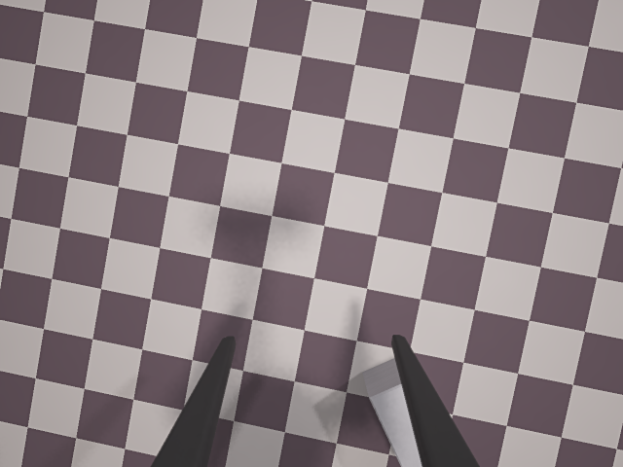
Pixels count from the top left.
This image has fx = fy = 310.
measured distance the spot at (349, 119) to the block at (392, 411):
181 mm
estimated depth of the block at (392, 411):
177 mm
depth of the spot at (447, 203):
206 mm
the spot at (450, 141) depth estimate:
204 mm
